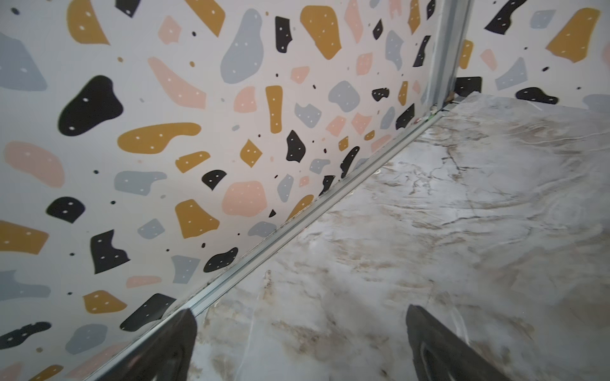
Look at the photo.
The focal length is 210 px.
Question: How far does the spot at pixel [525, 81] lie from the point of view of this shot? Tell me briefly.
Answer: Close to 326 mm.

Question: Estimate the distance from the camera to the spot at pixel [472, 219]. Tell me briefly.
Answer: Its depth is about 220 mm.

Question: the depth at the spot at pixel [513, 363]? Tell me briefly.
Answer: Looks like 145 mm.

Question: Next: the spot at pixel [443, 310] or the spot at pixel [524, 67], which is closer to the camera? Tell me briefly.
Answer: Should be the spot at pixel [443, 310].

